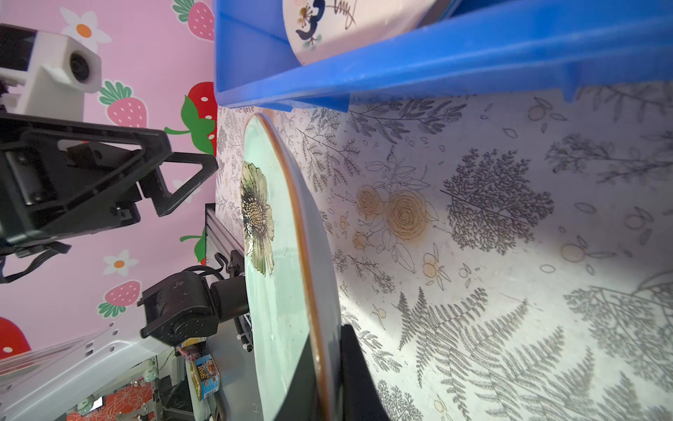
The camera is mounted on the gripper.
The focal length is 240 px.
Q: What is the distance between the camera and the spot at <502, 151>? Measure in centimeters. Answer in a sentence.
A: Relative to the camera, the spot at <502, 151> sits at a depth of 14.4 cm.
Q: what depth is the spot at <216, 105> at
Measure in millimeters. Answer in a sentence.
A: Relative to the camera, the spot at <216, 105> sits at a depth of 586 mm.
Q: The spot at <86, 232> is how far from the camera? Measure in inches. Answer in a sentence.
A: The distance from the camera to the spot at <86, 232> is 6.7 in.
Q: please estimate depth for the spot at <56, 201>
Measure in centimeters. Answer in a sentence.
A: The distance from the camera to the spot at <56, 201> is 13.5 cm.
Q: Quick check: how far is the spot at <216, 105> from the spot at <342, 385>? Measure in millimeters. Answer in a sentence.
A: distance from the spot at <216, 105> to the spot at <342, 385> is roughly 656 mm
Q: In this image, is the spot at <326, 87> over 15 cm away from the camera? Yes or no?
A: No
